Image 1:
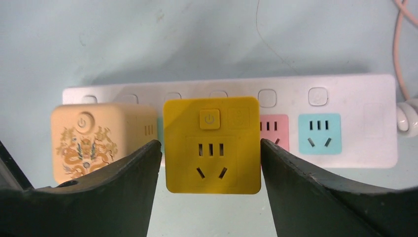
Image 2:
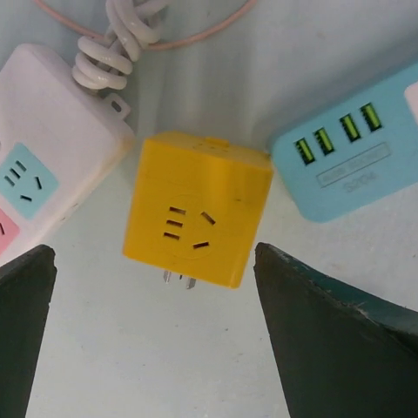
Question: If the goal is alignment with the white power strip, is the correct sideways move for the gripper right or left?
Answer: left

